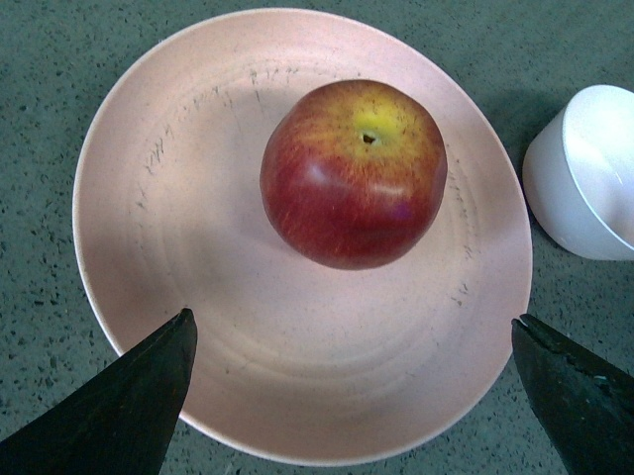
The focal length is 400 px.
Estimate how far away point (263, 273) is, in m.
0.19
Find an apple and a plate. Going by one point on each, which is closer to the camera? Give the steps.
Apple: at (351, 173), depth ≈ 14.2 cm
Plate: at (178, 199), depth ≈ 19.1 cm
Comparison: 14.2 < 19.1
Closer to the camera: apple
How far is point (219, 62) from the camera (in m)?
0.21
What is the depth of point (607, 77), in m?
0.34
